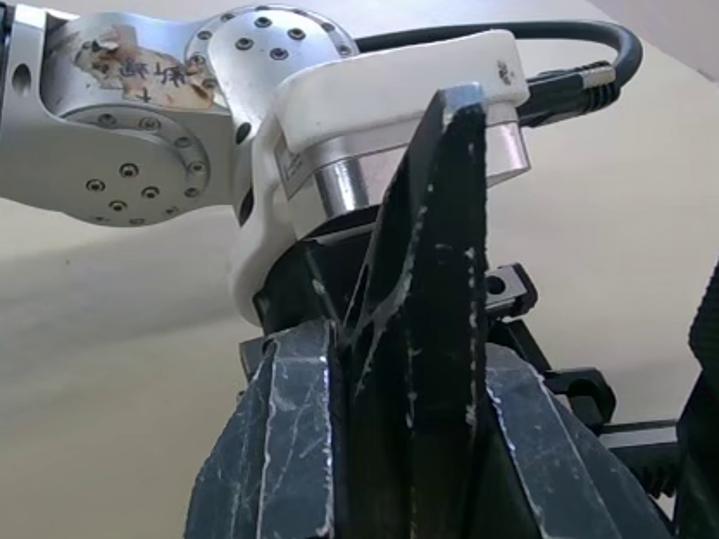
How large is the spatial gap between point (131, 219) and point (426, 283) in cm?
17.5

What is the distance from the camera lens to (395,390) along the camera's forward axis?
0.069 meters

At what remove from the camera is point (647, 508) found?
0.205 feet

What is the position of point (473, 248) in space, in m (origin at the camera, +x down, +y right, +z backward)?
(-0.002, 0.011, -0.067)

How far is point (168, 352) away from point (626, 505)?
0.190m

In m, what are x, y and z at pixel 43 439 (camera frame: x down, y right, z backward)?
(0.052, -0.097, -0.203)

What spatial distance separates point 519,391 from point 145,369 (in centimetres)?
17.5

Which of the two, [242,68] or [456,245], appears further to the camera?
[242,68]

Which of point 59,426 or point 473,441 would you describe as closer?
point 473,441

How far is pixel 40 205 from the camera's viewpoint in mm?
207

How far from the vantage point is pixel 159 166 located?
205 mm

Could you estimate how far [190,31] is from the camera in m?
0.212

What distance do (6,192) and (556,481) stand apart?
0.191m

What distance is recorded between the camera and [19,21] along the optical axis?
18.4cm

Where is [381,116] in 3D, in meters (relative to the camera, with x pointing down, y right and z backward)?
(-0.026, 0.004, -0.116)

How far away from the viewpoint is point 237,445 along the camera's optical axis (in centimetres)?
6.6

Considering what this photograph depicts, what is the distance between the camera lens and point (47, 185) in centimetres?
20.2

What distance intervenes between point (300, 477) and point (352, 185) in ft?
0.218

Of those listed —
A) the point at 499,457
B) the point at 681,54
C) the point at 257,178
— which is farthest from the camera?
the point at 681,54

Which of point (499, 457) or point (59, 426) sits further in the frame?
point (59, 426)

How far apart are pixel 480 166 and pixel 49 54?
17.1 cm

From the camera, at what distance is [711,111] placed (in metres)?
0.342

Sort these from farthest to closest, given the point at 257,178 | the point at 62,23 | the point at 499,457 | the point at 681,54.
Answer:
the point at 681,54
the point at 62,23
the point at 257,178
the point at 499,457
